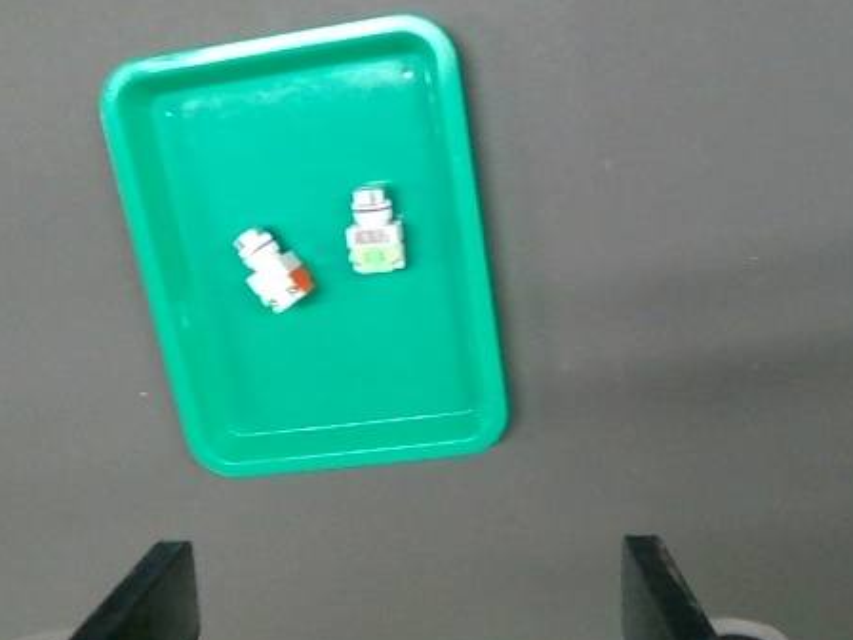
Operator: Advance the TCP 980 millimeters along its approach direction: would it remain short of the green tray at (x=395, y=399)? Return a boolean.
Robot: False
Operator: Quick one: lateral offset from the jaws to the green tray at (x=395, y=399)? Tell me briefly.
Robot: About 43 millimeters to the left.
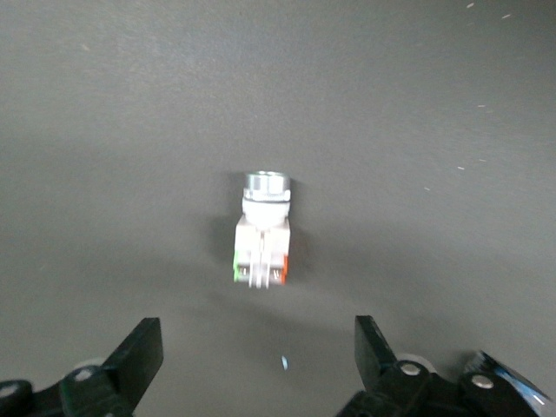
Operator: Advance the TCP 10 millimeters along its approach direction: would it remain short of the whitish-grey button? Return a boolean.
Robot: True
